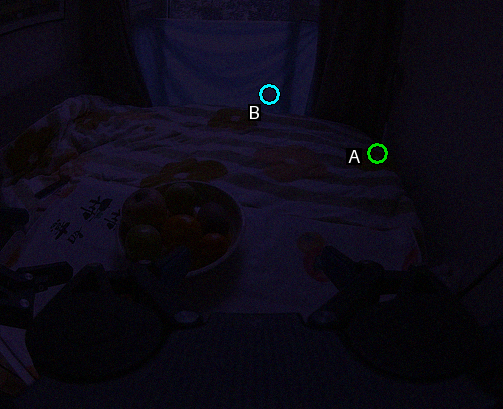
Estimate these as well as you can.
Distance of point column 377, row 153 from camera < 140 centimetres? Yes
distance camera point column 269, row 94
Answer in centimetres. Roughly 151.9 centimetres.
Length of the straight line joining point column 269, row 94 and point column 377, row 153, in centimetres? Somewhere around 86.5 centimetres.
